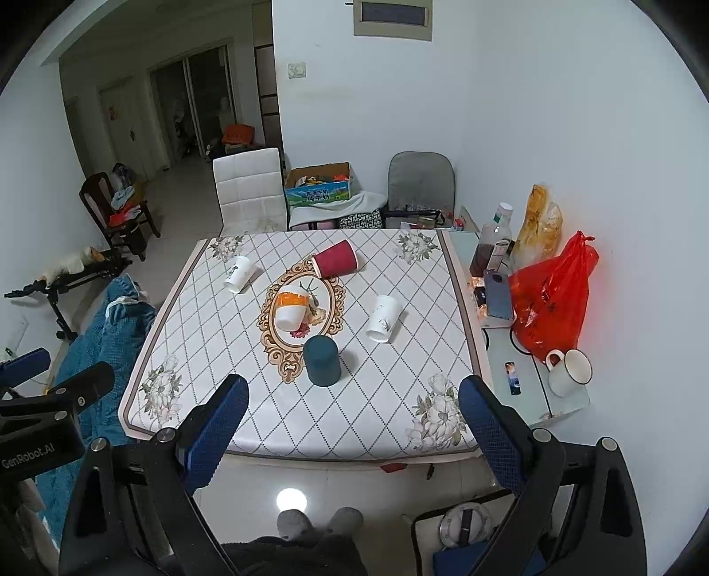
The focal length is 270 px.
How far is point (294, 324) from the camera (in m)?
0.605
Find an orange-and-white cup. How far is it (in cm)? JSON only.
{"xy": [291, 308], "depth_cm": 60.4}
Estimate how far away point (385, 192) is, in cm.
153.8
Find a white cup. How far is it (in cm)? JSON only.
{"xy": [383, 319], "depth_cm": 58.8}
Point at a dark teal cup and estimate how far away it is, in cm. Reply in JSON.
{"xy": [322, 360], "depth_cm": 47.6}
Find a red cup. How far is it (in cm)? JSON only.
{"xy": [335, 262], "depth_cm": 71.1}
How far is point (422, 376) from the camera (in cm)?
55.4
